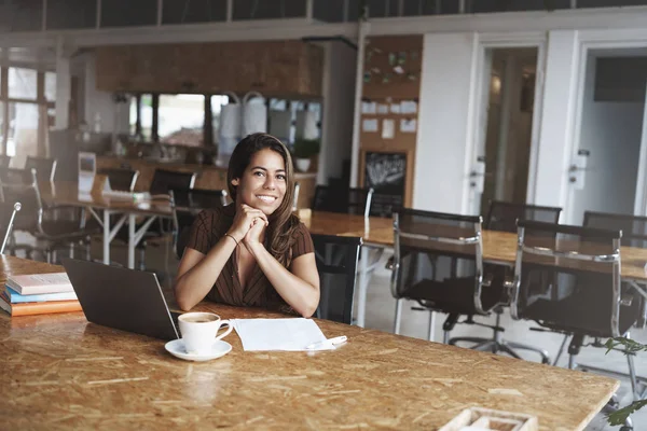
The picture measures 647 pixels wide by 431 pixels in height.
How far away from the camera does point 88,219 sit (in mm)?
5852

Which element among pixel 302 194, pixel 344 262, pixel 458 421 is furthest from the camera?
pixel 302 194

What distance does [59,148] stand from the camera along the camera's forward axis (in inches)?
379

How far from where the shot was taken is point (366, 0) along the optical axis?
716 cm

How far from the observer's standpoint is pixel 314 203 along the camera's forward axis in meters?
5.47

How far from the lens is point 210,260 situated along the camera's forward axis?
201 cm

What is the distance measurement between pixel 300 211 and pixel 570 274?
1.79 meters

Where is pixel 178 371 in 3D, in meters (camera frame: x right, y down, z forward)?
(-0.28, 0.30, 1.38)

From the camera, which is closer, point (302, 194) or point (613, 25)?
point (613, 25)

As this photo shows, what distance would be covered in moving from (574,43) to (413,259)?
134 inches

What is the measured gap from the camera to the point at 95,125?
9672 millimetres

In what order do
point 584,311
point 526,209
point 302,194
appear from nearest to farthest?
1. point 584,311
2. point 526,209
3. point 302,194

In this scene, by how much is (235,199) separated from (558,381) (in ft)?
3.81

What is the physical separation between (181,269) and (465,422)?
1.11 m

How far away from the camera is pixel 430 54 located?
679 centimetres

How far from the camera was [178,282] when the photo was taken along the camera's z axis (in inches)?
79.6

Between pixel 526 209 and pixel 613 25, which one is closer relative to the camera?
pixel 526 209

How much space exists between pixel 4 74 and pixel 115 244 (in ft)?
15.3

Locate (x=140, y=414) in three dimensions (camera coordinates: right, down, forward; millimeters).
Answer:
(-295, 322, 1158)

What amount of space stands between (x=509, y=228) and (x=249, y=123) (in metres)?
4.08

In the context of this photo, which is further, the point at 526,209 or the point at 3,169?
the point at 3,169

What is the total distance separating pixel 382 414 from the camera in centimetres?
122

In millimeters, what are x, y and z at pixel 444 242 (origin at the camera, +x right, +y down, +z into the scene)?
(604, 137, 3570)
